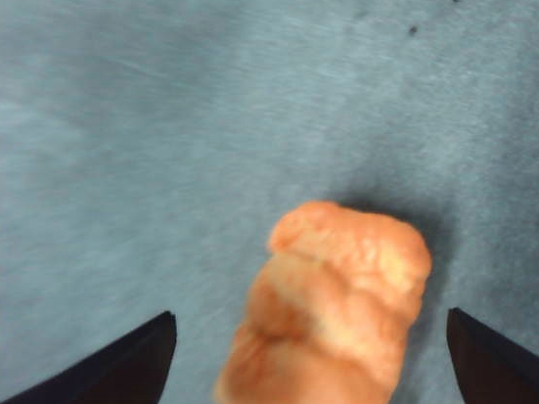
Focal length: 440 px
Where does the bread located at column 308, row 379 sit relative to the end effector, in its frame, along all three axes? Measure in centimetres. Left by 0.2cm, down by 1.7cm, back by 0.2cm
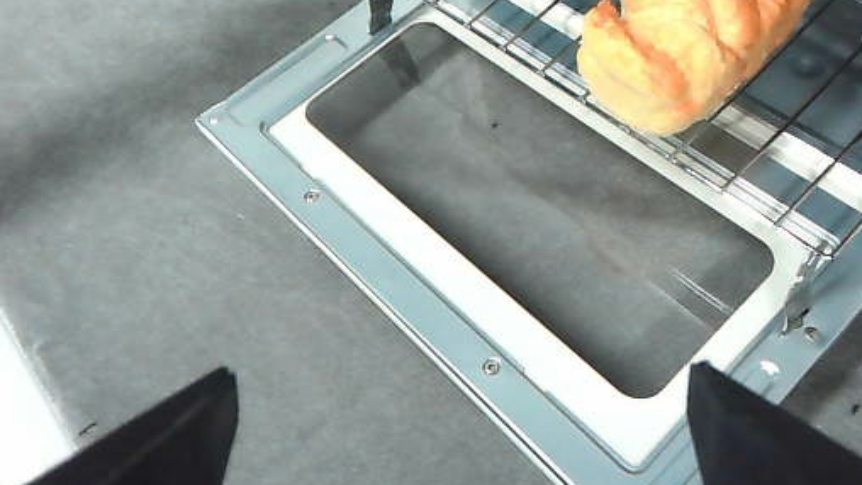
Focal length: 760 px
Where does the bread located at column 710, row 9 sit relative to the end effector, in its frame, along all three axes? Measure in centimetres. Right by 8.9cm, up by 3.8cm, forward by 17.9cm
